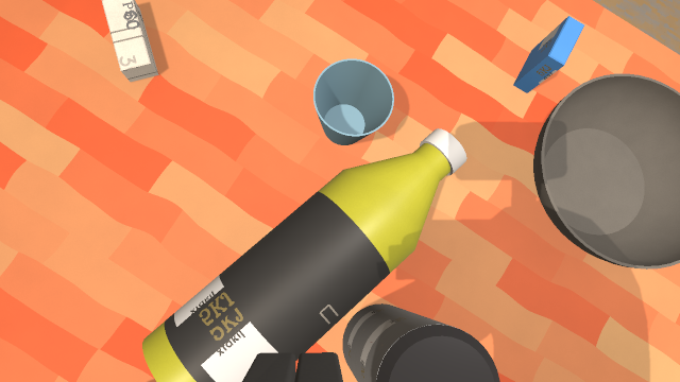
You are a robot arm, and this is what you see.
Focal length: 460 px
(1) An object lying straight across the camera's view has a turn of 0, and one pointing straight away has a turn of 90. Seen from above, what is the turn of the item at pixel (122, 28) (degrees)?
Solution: 72
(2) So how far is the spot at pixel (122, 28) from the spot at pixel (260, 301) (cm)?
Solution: 21.3
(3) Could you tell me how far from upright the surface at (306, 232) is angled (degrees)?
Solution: 58
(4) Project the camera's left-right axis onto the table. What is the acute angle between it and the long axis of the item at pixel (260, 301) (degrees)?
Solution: 42
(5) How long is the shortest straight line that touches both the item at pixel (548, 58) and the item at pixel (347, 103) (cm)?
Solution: 11.3
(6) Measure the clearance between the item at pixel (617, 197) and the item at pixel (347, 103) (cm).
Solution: 10.3
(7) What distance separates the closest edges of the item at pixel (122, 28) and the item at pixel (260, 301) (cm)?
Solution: 14.3
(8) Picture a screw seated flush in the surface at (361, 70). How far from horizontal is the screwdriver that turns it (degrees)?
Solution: 9
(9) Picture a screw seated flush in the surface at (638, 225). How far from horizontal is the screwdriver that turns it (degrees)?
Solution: 43
